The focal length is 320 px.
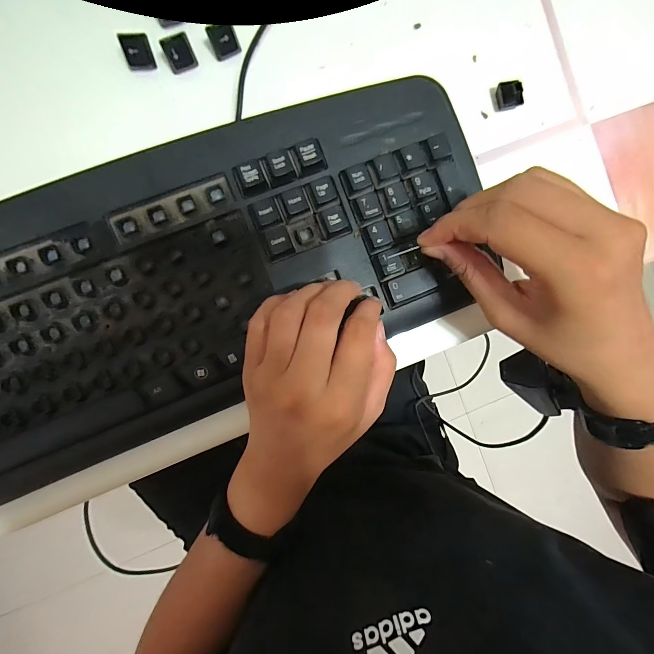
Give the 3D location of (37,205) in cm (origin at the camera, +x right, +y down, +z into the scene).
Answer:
(-17.3, -7.2, 19.1)

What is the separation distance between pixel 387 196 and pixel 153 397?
0.191 m

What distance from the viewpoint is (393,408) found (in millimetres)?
440

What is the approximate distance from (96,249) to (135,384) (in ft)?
0.282

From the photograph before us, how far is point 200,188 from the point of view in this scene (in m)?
0.200

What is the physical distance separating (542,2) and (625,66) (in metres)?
0.129

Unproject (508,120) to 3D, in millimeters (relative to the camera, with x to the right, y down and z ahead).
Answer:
(134, -153, 237)

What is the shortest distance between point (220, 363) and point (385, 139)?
17.7 centimetres

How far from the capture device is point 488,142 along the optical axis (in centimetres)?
23.6

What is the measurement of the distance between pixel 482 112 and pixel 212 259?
222mm

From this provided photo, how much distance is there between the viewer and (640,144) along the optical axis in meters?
0.251

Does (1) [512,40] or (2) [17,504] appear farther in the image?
(1) [512,40]

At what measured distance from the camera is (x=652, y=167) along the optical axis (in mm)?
252

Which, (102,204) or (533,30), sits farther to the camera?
(533,30)

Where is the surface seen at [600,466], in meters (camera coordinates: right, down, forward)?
(0.231, 0.118, 0.271)

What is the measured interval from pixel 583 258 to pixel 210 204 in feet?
0.656

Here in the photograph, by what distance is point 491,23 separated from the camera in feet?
0.773

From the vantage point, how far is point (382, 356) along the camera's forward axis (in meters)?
0.190

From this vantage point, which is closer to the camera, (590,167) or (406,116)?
(406,116)

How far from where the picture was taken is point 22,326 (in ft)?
0.632

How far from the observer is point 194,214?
20.4cm
